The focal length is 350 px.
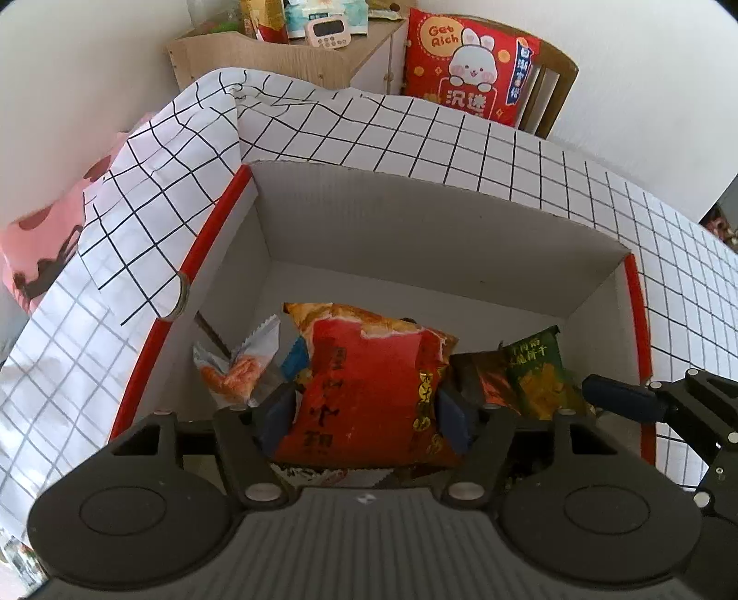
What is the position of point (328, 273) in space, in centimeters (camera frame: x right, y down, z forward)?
(-3.1, -2.8, 28.5)

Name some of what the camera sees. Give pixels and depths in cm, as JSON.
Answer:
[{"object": "red rabbit cushion", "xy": [466, 69], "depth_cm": 69.3}, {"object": "white snack packet", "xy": [240, 364], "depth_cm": 16.3}, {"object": "wooden cabinet", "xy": [295, 60], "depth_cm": 40.4}, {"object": "white cardboard box", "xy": [415, 221], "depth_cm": 22.5}, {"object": "checked tablecloth", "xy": [507, 153], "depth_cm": 38.3}]

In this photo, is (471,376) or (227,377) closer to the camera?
(227,377)

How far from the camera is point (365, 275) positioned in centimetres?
28.3

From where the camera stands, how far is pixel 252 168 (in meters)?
0.21

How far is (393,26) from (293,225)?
2.107 ft

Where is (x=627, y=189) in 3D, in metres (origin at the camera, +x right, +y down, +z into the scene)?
(0.385, -0.174, 0.376)

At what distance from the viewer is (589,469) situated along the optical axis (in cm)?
5.8

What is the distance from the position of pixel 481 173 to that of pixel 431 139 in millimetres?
78

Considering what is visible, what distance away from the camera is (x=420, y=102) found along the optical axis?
0.42m

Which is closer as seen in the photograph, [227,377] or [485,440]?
[485,440]

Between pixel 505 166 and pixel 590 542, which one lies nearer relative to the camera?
pixel 590 542

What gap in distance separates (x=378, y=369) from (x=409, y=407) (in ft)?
0.06

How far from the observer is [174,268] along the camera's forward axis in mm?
288

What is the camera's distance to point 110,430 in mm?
213

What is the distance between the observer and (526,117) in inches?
32.20

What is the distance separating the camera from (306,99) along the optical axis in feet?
1.39

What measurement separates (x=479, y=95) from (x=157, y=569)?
38.34 inches
